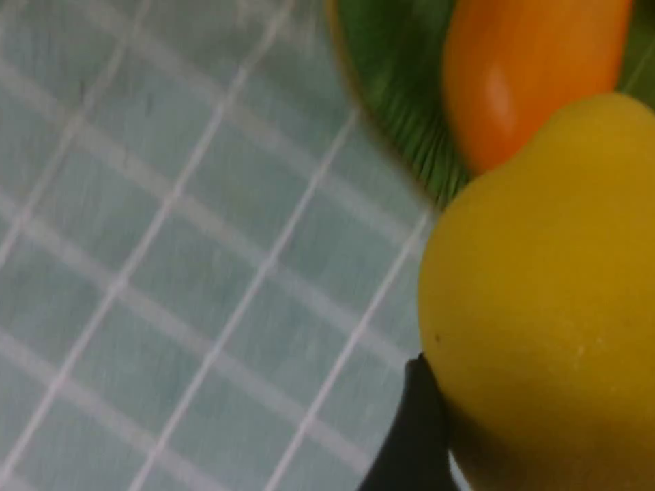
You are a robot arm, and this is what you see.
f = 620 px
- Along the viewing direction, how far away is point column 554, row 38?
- around 22.4 cm
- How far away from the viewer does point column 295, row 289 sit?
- around 27.9 cm
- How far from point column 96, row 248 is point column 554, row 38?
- around 20.7 cm
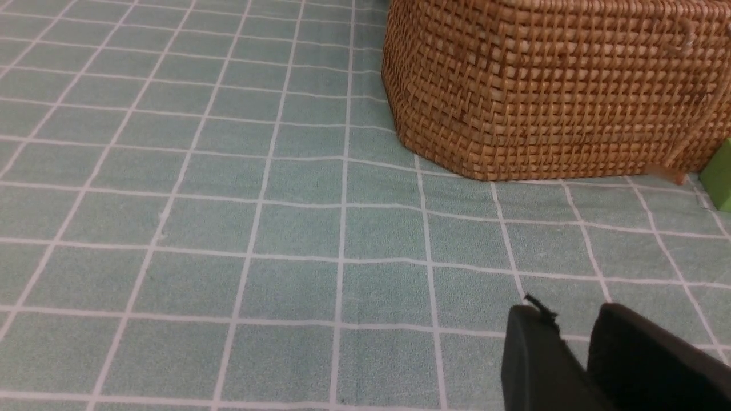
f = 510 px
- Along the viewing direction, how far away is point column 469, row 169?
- around 32.9 cm
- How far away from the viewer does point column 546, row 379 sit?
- around 8.3 cm
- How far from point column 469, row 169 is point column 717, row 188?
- around 17.1 cm
